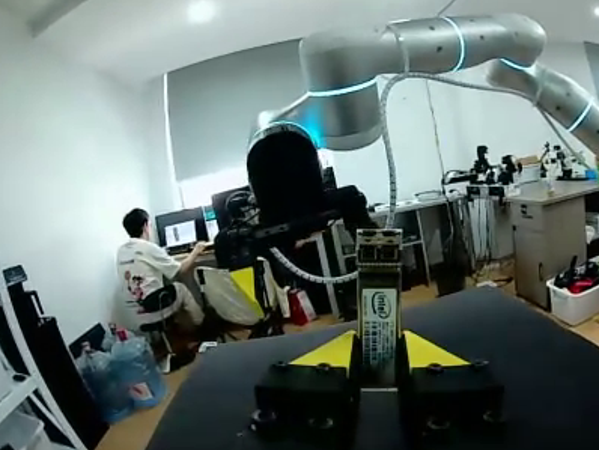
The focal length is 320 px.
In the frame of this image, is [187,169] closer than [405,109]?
No

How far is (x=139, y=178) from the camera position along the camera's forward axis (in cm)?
309.1

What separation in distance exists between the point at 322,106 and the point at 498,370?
17.47 inches

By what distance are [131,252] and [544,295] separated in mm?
2768

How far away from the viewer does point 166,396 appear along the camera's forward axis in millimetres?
1719

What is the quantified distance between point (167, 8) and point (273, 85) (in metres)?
1.388

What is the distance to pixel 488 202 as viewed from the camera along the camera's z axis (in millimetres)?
2310

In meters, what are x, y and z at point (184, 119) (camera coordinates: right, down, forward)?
(-1.281, -1.082, 3.117)

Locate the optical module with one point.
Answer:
(378, 298)

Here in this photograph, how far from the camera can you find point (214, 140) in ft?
10.150

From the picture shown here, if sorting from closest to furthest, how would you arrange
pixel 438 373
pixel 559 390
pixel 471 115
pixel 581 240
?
pixel 438 373, pixel 559 390, pixel 581 240, pixel 471 115

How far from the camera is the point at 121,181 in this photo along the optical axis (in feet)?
9.102

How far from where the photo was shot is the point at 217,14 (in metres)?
2.101

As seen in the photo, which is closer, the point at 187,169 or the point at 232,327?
the point at 232,327

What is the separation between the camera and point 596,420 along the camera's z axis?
17.7cm

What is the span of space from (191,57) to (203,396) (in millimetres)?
3200

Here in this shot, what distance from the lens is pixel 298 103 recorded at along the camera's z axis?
0.436m

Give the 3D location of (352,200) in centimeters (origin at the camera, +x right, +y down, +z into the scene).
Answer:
(5.1, -2.3, 29.9)
